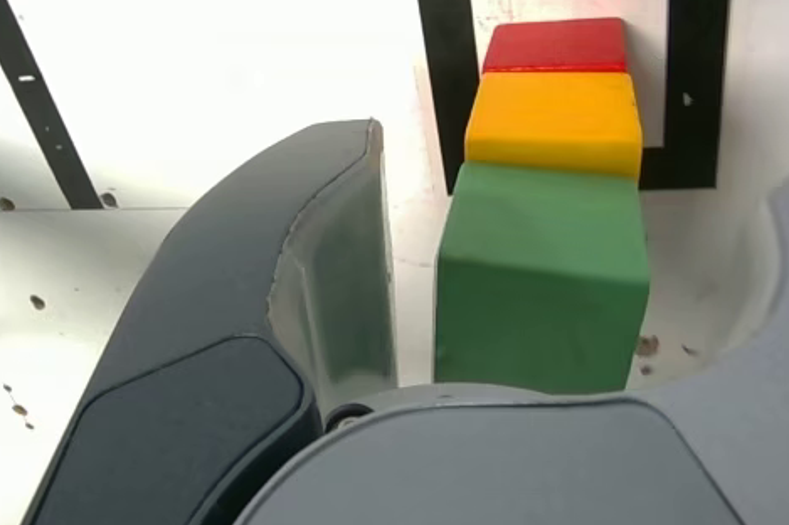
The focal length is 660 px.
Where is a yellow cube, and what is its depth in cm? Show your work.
Location: (552, 120)
Endpoints: (474, 109), (640, 126)
Size in the image = √((640 − 474)² + (126 − 109)²) = 167 px
Real size ≈ 4.0 cm
Distance from the camera = focal length × real size ÷ size in the image = 660 × 4.0 ÷ 167 = 15.8 cm
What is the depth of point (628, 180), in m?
0.147
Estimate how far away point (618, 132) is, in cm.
15.1
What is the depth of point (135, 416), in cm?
6.7
